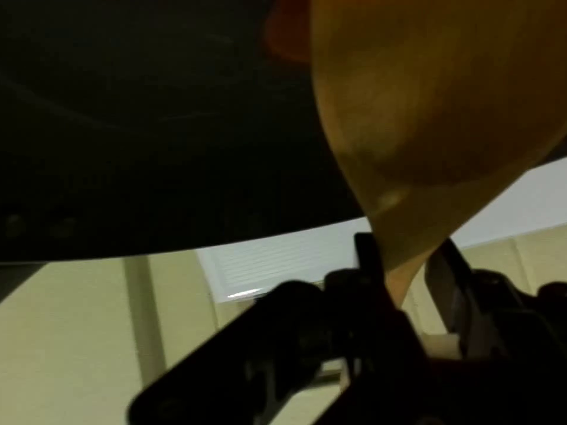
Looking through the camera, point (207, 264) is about 31.0 cm away.
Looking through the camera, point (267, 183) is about 19.9 cm away.
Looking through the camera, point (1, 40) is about 10.8 cm away.
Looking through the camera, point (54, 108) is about 13.4 cm away.
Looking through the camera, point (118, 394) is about 37.9 cm away.
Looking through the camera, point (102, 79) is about 13.0 cm away.
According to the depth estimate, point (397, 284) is 15.2 cm from the camera.
